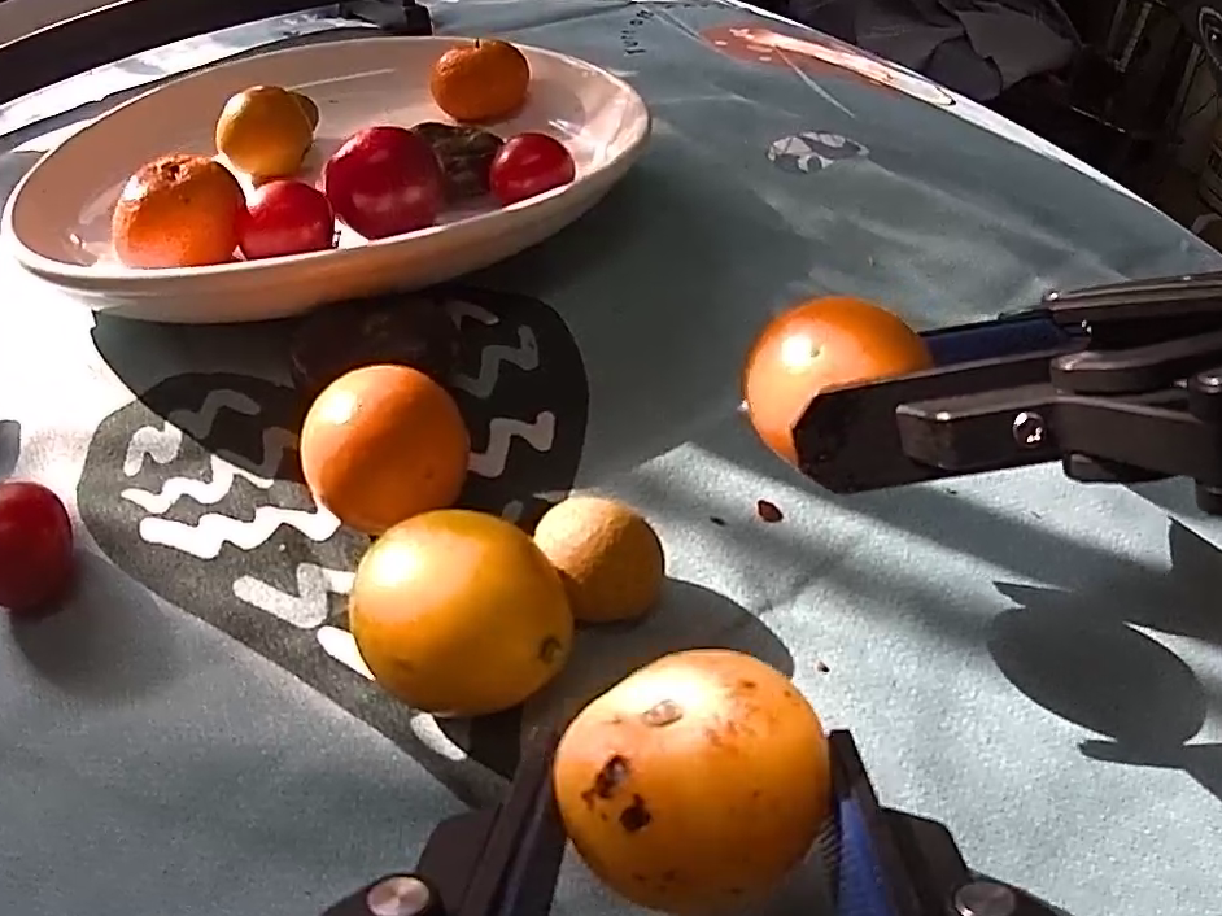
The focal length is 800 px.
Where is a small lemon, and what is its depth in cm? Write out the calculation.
Pixel: (605, 557)
Edges: (573, 496), (639, 618)
Apparent span = sqrt((639 - 573)**2 + (618 - 496)**2) = 139 px
True span ~ 2.8 cm
Distance = focal length * true span / apparent span = 800 * 2.8 / 139 = 16.1 cm
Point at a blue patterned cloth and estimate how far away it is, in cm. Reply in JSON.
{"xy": [947, 567], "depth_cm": 19.2}
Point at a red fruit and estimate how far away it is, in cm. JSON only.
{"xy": [17, 544], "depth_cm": 13.2}
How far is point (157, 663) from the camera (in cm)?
14.3
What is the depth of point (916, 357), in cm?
14.1
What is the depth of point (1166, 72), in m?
1.012
